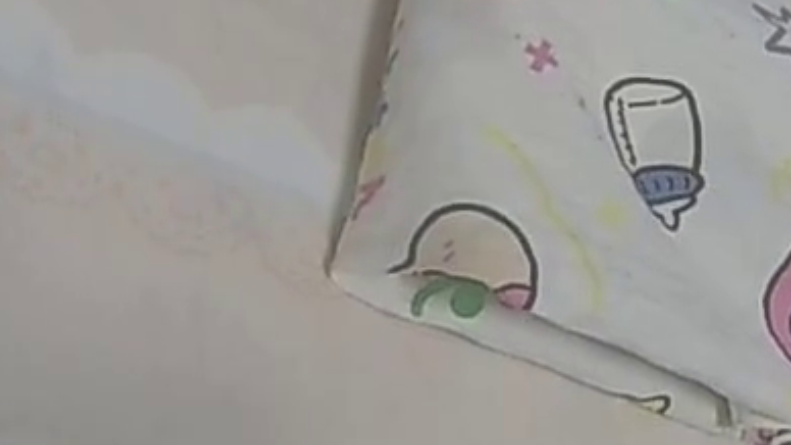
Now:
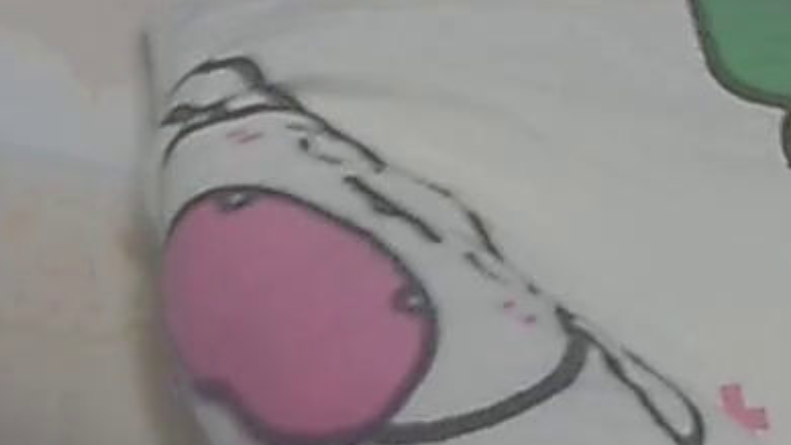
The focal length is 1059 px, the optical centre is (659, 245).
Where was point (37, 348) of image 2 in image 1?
out of view
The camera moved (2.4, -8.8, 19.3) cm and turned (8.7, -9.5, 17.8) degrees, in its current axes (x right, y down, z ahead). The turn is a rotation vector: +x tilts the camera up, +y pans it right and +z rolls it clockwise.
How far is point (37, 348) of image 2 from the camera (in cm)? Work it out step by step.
In image 1: out of view, so can't triangulate
Estimated depth ≈ 9.6 cm
